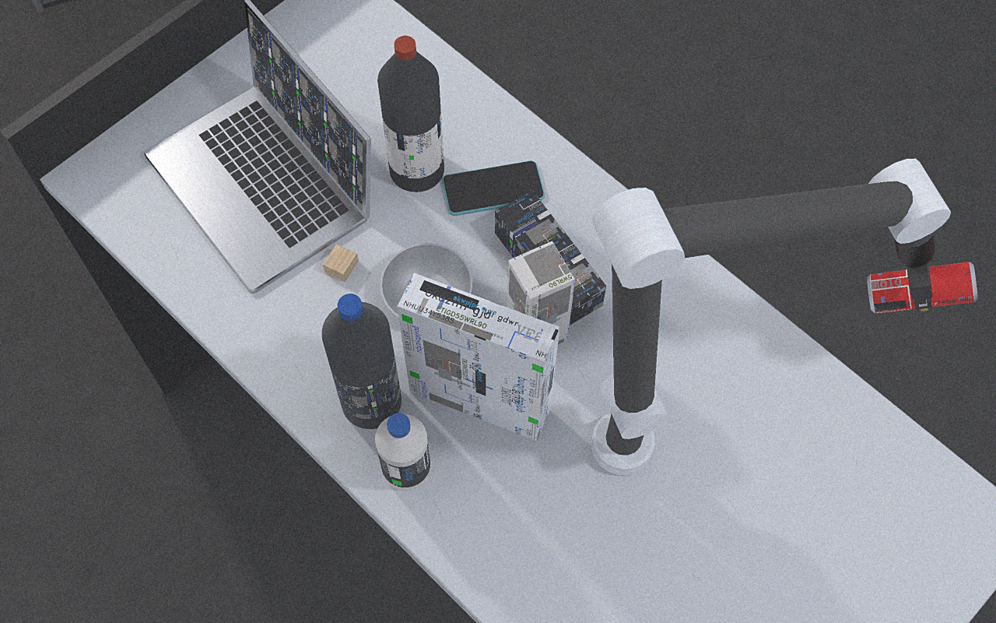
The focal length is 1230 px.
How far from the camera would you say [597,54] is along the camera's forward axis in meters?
3.164

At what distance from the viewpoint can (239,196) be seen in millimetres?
1925

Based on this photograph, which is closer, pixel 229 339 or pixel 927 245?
pixel 927 245

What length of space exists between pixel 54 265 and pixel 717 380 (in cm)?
174.9

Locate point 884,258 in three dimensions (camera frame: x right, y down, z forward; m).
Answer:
(0.913, -0.126, 2.903)

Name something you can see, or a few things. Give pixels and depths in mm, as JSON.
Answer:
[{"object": "block", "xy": [340, 262], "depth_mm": 1860}, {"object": "laptop", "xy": [271, 165], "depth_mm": 1950}]

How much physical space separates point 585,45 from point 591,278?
4.981 feet

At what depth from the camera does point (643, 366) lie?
1.428 m

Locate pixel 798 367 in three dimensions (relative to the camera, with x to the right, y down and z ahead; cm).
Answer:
(44.4, 8.3, 181.4)

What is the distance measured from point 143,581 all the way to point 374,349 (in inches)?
49.59

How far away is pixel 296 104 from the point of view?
6.224ft

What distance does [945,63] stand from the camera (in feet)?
10.364

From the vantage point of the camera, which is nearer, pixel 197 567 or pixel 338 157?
pixel 338 157

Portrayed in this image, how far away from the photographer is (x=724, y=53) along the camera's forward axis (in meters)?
3.169

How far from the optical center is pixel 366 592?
2.544 meters

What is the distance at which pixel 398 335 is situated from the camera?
1.834m

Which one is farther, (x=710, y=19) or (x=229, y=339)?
(x=710, y=19)

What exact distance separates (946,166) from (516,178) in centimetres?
152.3
